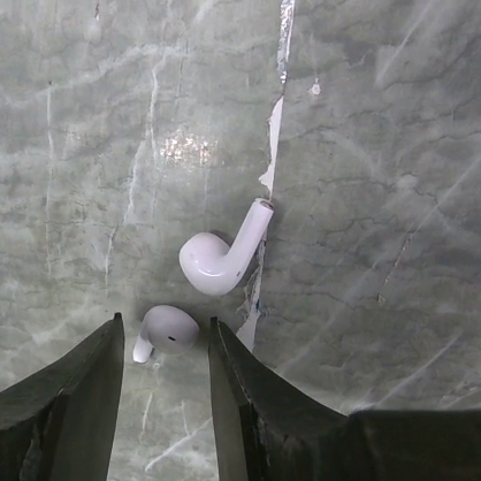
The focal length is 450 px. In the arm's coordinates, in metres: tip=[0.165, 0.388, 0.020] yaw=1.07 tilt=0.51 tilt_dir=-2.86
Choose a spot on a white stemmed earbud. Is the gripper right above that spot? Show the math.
White stemmed earbud: pixel (168, 330)
Where the gripper would land: (164, 329)
Gap right in the image ≈ 0.003 m
Gap up in the image ≈ 0.001 m
Image right, in the arm's axes = (cos(yaw), sin(yaw)) = (cos(1.07), sin(1.07)) = (0.480, 0.877)
Image up, in the arm's axes = (-sin(yaw), cos(yaw)) = (-0.877, 0.480)
Move = gap right * image right + gap up * image up = 0.003 * (0.480, 0.877) + 0.001 * (-0.877, 0.480) = (0.001, 0.003) m
New position = tip + move = (0.165, 0.388) + (0.001, 0.003) = (0.166, 0.391) m
Length of the move = sqrt(0.001^2 + 0.003^2) = 0.003 m
Lined up (within 0.02 m)? 0.003 < 0.02, so yes
